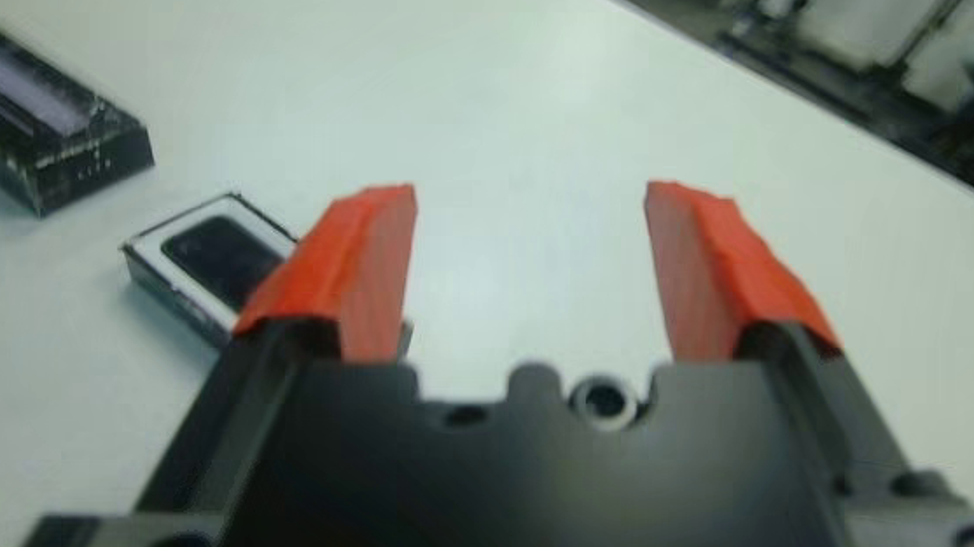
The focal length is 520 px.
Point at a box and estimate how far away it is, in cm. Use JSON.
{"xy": [156, 268], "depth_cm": 19.1}
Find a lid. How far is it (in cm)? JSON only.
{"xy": [46, 131], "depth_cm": 21.2}
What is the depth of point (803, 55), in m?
2.90
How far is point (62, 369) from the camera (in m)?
0.18
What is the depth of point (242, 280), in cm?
19.6
